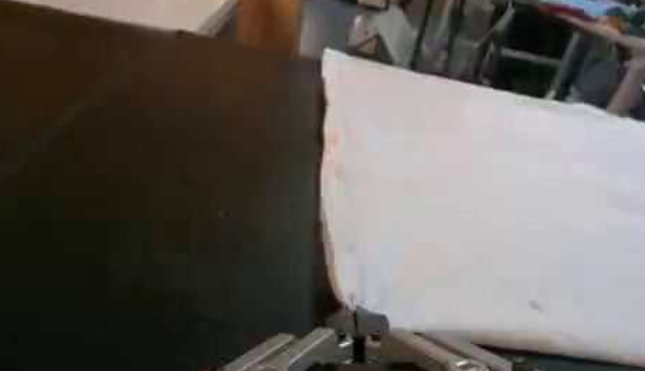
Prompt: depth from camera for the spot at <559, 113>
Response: Approx. 580 mm

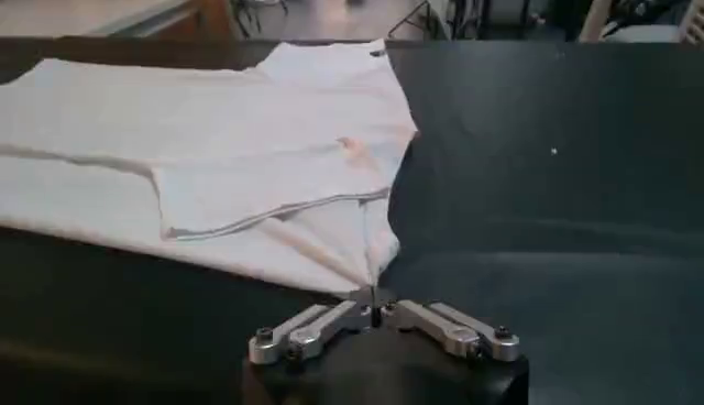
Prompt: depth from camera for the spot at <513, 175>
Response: Approx. 316 mm

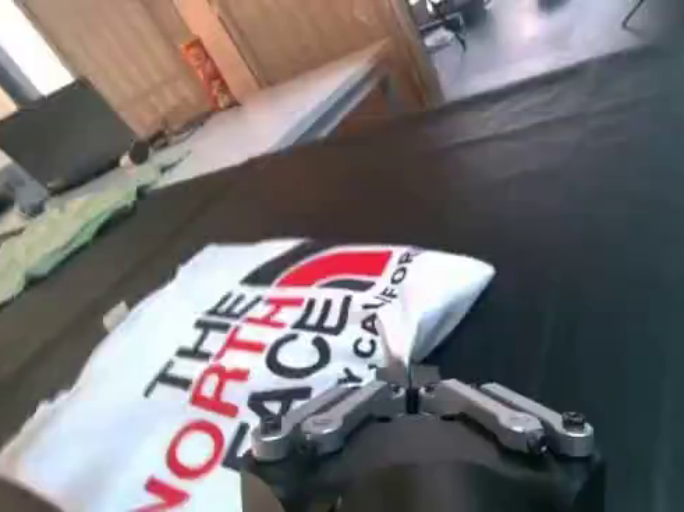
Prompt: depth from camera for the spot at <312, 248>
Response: Approx. 388 mm

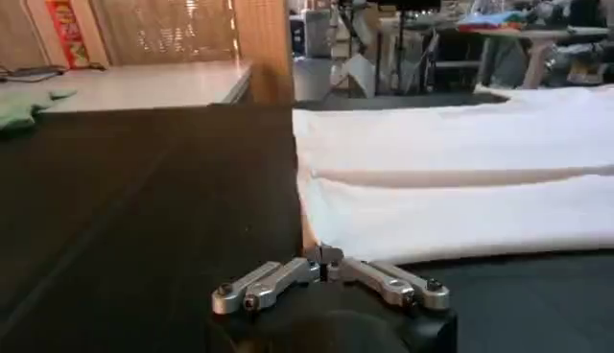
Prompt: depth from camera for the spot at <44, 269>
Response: Approx. 239 mm

